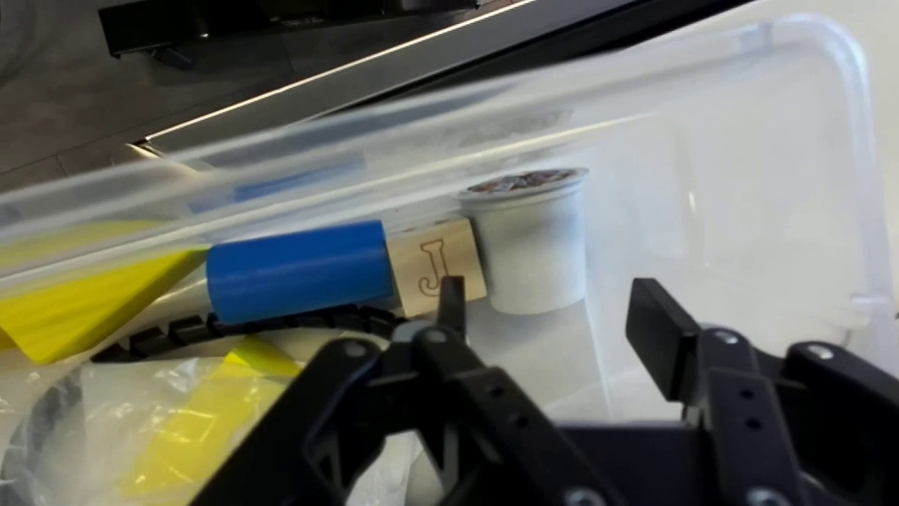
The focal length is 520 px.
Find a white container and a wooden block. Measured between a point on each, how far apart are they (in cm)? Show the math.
White container: at (533, 247), depth: about 20.1 cm
Wooden block: at (414, 247), depth: about 18.8 cm
Offset in the image plane: about 4.5 cm
Depth offset = 20.1 - 18.8 = 1.3 cm
Distance = sqrt(offset in the image plane^2 + depth offset^2) = sqrt(4.5^2 + 1.3^2) = 4.7 cm
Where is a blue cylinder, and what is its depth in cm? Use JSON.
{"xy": [303, 271], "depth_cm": 18.6}
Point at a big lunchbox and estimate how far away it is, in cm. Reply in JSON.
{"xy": [779, 161], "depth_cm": 24.0}
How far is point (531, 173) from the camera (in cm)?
20.8
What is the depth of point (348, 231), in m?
0.193
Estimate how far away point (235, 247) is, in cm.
19.1
